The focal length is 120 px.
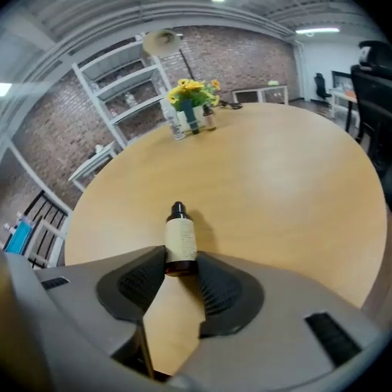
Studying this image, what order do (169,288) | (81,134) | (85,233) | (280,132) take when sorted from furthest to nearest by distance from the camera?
(81,134) → (280,132) → (85,233) → (169,288)

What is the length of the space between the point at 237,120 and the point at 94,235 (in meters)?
0.54

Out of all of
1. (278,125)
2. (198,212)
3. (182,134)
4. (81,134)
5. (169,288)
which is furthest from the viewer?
(81,134)

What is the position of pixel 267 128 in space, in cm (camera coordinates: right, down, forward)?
(20.0, -17.9, 26.5)

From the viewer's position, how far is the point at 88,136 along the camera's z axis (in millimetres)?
1409

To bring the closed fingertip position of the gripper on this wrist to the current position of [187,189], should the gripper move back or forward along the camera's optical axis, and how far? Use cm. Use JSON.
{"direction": "forward", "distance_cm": 8.7}

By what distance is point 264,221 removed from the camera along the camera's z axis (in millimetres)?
122

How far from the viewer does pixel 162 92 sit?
4.105 feet

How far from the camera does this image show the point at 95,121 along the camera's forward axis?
134.5cm

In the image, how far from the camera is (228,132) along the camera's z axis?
0.31 m

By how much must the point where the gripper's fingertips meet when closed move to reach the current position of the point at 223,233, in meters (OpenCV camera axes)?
(0.051, -0.007, 0.020)

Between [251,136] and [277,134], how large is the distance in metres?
0.07

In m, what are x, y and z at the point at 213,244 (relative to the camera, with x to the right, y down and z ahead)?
(0.019, 0.053, 0.121)

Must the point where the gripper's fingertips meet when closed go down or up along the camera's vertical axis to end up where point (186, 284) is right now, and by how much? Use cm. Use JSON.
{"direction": "down", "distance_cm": 3.9}

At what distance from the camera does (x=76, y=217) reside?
0.845ft

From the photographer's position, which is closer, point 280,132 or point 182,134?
point 280,132

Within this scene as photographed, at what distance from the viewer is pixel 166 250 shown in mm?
103

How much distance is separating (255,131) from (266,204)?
0.24 metres

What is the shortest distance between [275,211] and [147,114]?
94.79 inches

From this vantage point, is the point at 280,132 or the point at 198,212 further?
the point at 280,132

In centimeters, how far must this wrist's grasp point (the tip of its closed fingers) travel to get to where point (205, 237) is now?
3.8

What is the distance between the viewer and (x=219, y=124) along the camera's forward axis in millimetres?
378

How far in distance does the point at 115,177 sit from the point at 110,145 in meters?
1.49

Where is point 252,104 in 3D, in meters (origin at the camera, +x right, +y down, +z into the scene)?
(0.320, -0.490, 0.500)

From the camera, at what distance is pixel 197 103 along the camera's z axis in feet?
1.11

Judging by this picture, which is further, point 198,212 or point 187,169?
point 187,169

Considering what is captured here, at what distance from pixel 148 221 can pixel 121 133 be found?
2.31 meters
